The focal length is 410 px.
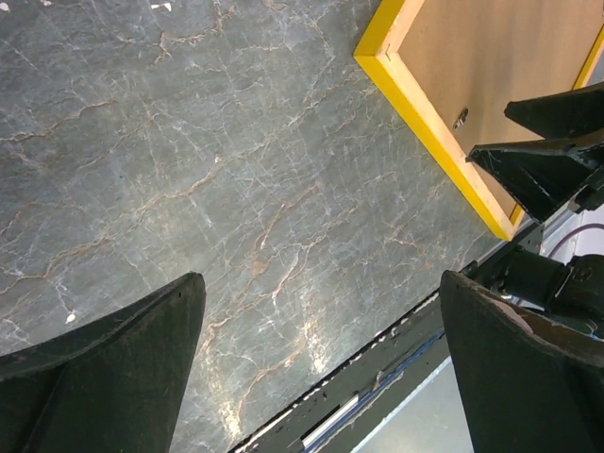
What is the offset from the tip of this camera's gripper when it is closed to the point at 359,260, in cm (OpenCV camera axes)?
(4.0, 0.8, 18.1)

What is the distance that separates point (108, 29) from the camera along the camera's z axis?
17.4 centimetres

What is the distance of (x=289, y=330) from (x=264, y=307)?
0.118 ft

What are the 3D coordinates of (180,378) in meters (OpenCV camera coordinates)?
(-0.036, 0.046, 0.125)

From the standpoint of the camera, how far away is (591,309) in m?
0.42

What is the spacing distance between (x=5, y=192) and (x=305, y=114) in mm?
157

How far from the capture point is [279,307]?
28.9 cm

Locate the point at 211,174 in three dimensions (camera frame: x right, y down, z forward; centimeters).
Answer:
(-4.9, -2.8, 22.5)

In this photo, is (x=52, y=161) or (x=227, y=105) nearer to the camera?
(x=52, y=161)

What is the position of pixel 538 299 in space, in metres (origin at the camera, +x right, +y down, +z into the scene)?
(0.287, 0.089, 0.475)

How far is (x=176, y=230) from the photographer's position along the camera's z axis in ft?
0.73

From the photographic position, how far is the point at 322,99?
0.841 feet

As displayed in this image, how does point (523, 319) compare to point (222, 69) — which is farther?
point (222, 69)

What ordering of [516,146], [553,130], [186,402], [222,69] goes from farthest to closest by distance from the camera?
[553,130]
[516,146]
[186,402]
[222,69]

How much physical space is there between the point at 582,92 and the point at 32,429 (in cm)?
39.3

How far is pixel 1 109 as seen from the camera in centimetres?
16.1

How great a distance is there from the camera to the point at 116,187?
196 mm

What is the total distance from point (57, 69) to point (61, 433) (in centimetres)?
14.9

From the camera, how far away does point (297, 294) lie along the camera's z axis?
0.30m

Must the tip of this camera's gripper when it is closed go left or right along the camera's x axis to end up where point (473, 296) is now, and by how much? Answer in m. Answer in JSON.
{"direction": "right", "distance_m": 0.041}

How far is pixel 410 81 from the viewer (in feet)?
0.90

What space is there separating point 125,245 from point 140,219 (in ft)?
0.05

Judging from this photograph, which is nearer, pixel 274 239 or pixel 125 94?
pixel 125 94

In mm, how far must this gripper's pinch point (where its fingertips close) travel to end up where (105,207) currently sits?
112

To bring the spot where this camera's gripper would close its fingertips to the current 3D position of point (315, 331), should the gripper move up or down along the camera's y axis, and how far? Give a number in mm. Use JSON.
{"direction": "down", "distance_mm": 64}

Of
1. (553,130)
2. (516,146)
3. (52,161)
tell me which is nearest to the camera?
(52,161)
